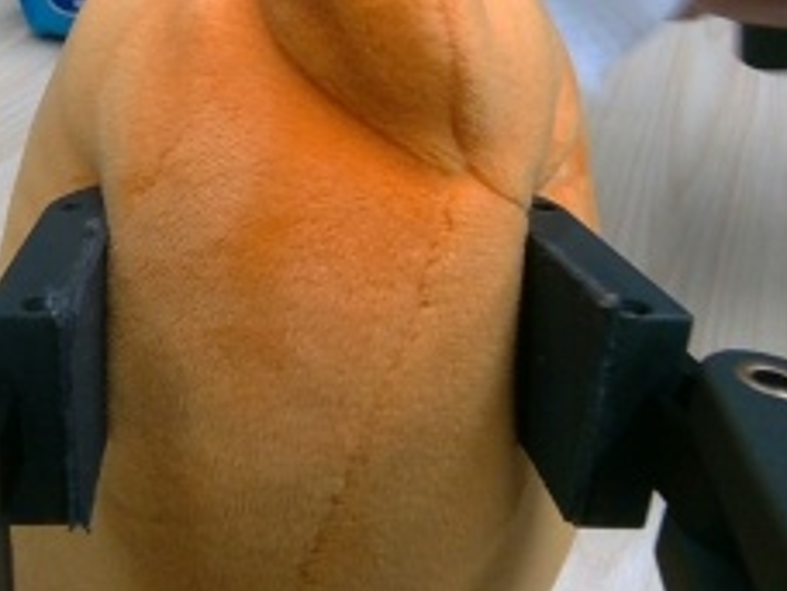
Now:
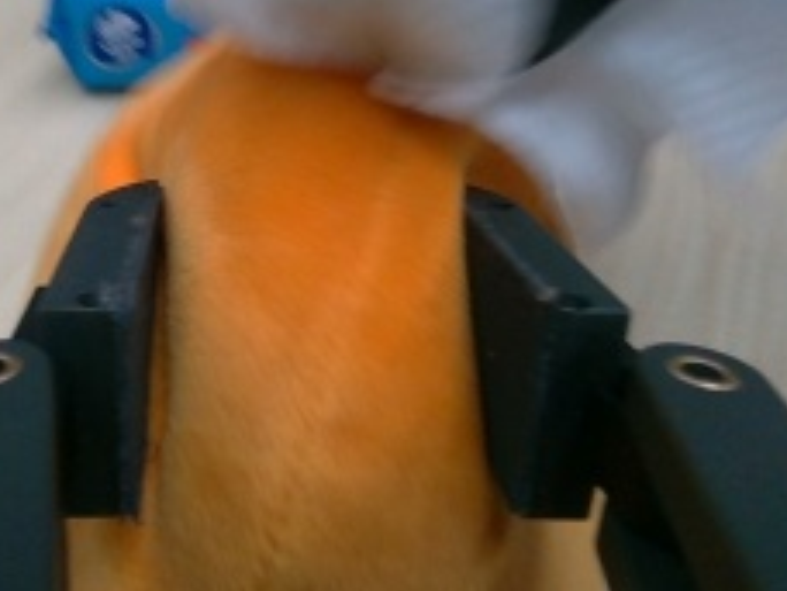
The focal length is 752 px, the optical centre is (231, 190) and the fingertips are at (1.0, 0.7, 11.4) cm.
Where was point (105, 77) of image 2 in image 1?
[62, 26]
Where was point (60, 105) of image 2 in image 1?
[10, 46]
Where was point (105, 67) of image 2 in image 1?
[64, 14]
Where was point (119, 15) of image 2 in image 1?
out of view
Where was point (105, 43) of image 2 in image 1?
out of view
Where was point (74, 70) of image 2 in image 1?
[27, 12]
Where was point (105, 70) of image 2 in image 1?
[64, 17]
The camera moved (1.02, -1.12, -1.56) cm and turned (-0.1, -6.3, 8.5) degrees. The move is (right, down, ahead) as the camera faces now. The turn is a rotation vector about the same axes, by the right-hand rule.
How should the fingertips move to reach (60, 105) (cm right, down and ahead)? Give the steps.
In image 1: (10, 46)
Lens distortion: small
With the camera's turn undone = (10, 46) rotated by (0.1, 6.3, -8.5) degrees = (79, 76)
Parallax in y = 76 - 105 = -29 px
Pixels from centre = 76 - 190 = -114 px
Depth = (focal length * move down - pixels from centre * move ahead) / parallax = (752 * (-1.12) - (-114) * (-1.56)) / (-29) = (-842.24 - 177.84) / (-29) = -1020.08 / (-29) = 35.2 cm
Right of the camera = (x - centre x) * depth / focal length = (60 - 231) * 35.2 / 752 = -8.0 cm
Down from the camera = (y - centre y) * depth / focal length = (105 - 190) * 35.2 / 752 = -4.0 cm
From the fingertips = (right, down, depth) - fingertips = (-8.0, -4.0, 35.2) - (1.0, 0.7, 11.4) = (-9.0, -4.7, 23.8) cm
Would the fingertips close on that exact spot? no
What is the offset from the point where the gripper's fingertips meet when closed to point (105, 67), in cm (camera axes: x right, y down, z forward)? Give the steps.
In image 1: (64, 14)
Lens distortion: small
With the camera's turn undone = (64, 14) rotated by (0.1, 6.3, -8.5) degrees = (125, 36)
Parallax in y = 36 - 67 = -31 px
Pixels from centre = 36 - 190 = -154 px
Depth = (focal length * move down - pixels from centre * move ahead) / parallax = (752 * (-1.12) - (-154) * (-1.56)) / (-31) = (-842.24 - 240.24) / (-31) = -1082.48 / (-31) = 34.9 cm
Right of the camera = (x - centre x) * depth / focal length = (105 - 231) * 34.9 / 752 = -5.8 cm
Down from the camera = (y - centre y) * depth / focal length = (67 - 190) * 34.9 / 752 = -5.7 cm
From the fingertips = (right, down, depth) - fingertips = (-5.8, -5.7, 34.9) - (1.0, 0.7, 11.4) = (-6.8, -6.4, 23.5) cm
Would the fingertips close on that exact spot? no
